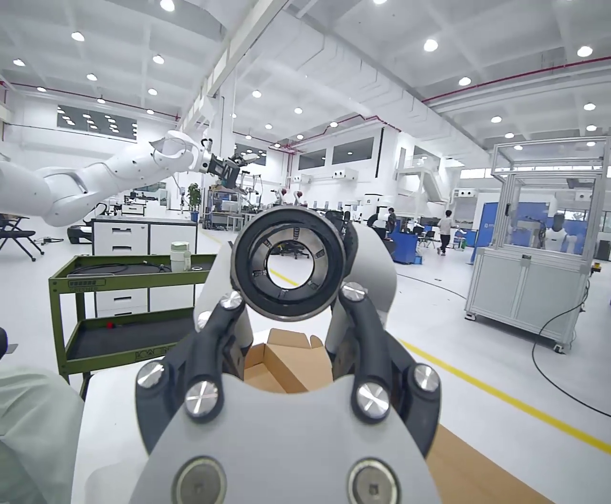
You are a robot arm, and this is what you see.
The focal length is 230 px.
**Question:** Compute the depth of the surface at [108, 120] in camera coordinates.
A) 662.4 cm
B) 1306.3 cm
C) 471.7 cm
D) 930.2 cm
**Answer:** A)

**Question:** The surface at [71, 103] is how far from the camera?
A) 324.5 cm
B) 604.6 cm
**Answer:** B)

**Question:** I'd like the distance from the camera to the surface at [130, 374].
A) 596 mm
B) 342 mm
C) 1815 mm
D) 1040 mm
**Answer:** A)

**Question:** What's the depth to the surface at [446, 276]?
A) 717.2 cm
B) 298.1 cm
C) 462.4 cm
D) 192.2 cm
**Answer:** C)

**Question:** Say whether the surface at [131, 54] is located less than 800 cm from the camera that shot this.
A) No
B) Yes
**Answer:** B)

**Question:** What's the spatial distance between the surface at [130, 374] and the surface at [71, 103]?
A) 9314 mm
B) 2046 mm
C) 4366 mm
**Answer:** A)

